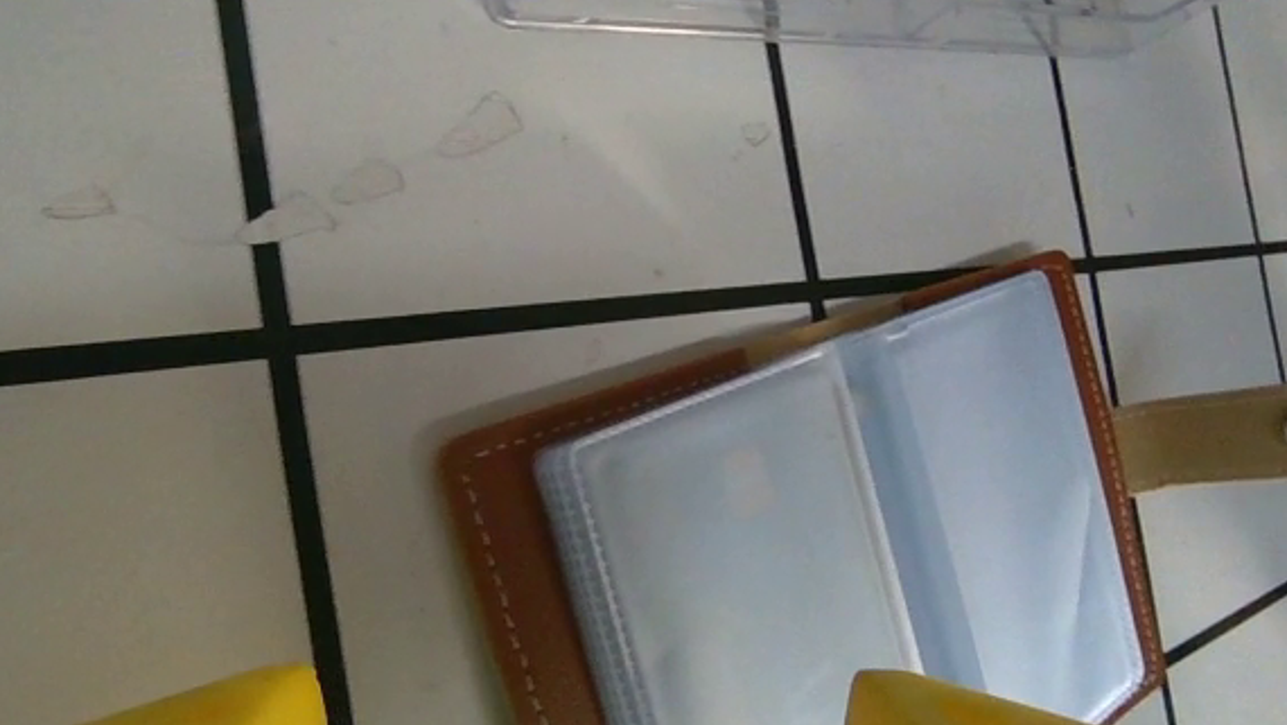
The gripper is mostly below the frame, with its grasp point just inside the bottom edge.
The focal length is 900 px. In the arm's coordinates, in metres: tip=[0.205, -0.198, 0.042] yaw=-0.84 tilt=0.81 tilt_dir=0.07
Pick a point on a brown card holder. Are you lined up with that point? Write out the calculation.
Brown card holder: pixel (486, 466)
Spot straight below the gripper: (445, 668)
Gap right in the picture ≈ 0.003 m
Gap up in the picture ≈ 0.028 m
Picture right, in the arm's axes = (cos(yaw), sin(yaw)) = (cos(-0.84), sin(-0.84)) = (0.667, -0.745)
Picture up, in the arm's axes = (-sin(yaw), cos(yaw)) = (0.745, 0.667)
Move = gap right × picture right + gap up × picture up = 0.003 × (0.667, -0.745) + 0.028 × (0.745, 0.667) = (0.023, 0.016) m
Goal = tip + move = (0.205, -0.198) + (0.023, 0.016) = (0.228, -0.182) m
Distance to move = √(0.023² + 0.016²) = 0.028 m
Lined up (within 0.02 m)? 0.028 ≥ 0.02, so no
